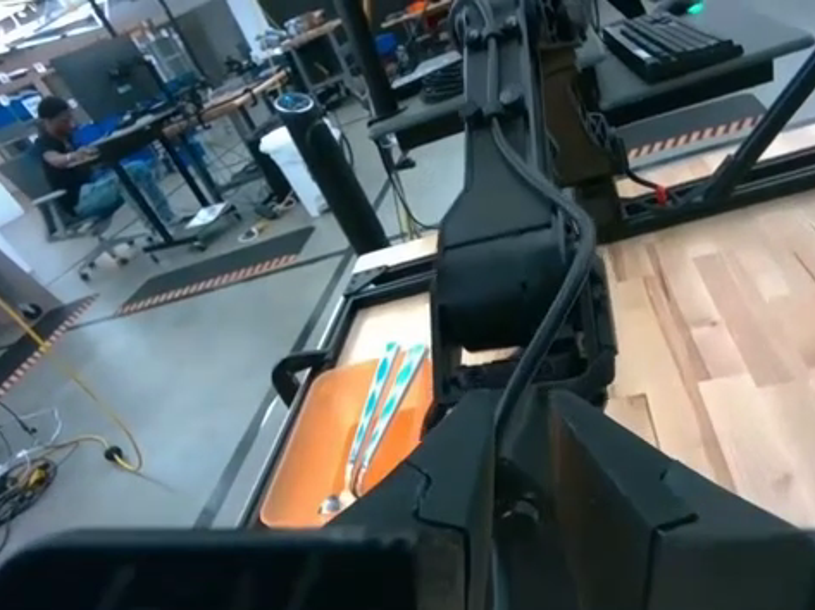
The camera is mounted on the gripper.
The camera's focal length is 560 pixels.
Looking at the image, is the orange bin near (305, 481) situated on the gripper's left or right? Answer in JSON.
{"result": "left"}
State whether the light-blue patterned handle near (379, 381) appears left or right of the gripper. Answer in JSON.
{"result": "left"}
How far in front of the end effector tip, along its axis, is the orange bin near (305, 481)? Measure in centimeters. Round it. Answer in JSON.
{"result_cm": 32}
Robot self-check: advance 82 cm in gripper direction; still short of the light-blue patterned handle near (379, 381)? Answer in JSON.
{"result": false}
